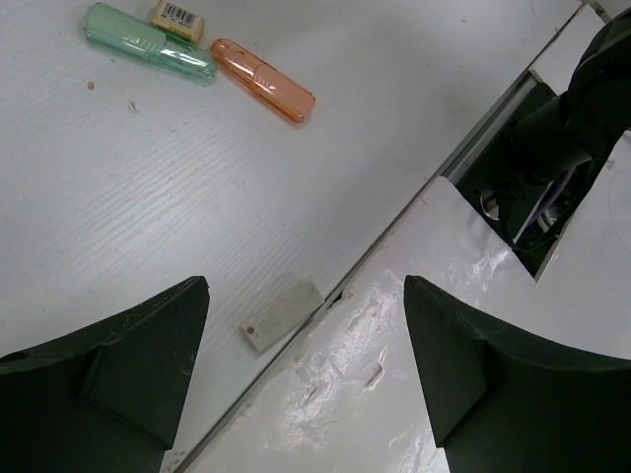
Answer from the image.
Query: Figure out the length of the orange highlighter at <270, 84>. I need it in millimetres.
Result: About 85 mm.
Query: Looking at the green highlighter at <108, 27>, how wide is it? I need it in millimetres.
Result: About 22 mm.
Query: Is the breadth of the orange highlighter at <270, 84> smaller than 40 mm?
Result: Yes.
